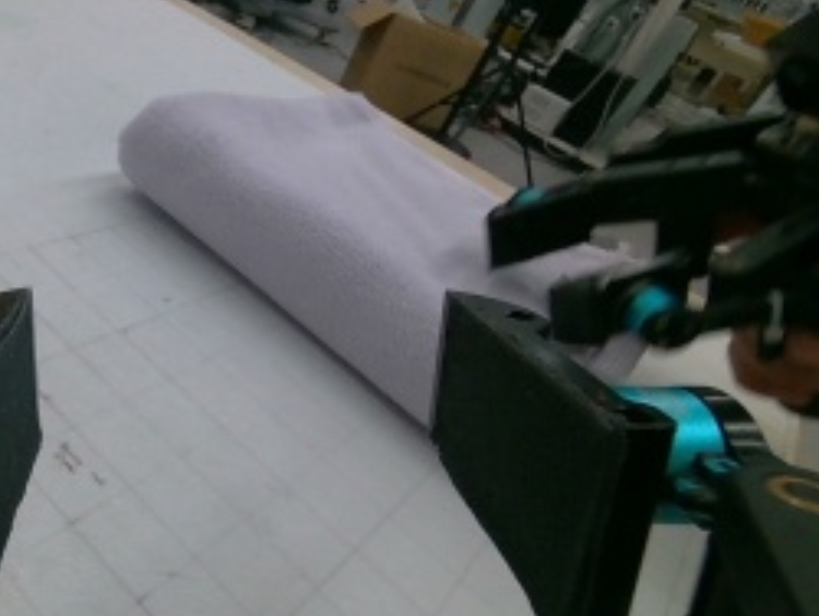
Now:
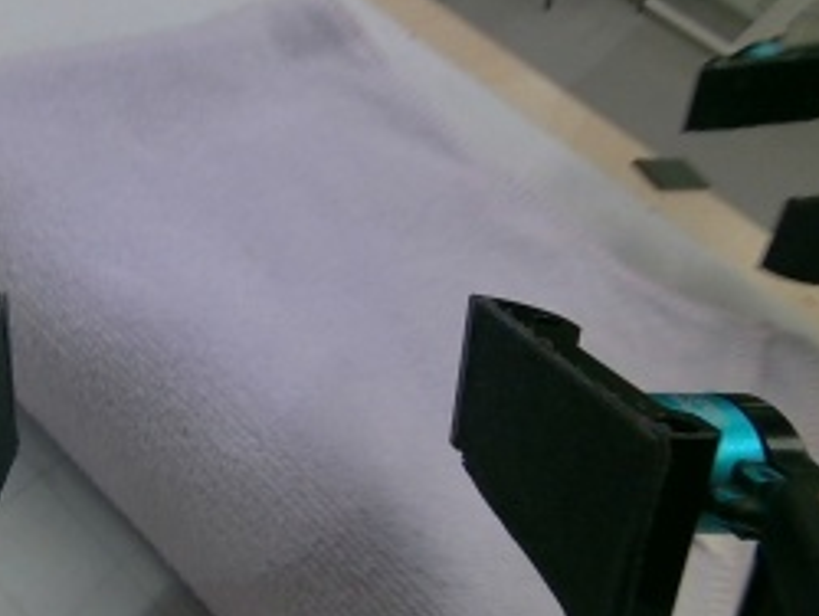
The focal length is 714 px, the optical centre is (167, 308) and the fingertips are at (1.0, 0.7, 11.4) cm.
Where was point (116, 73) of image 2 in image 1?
[257, 107]
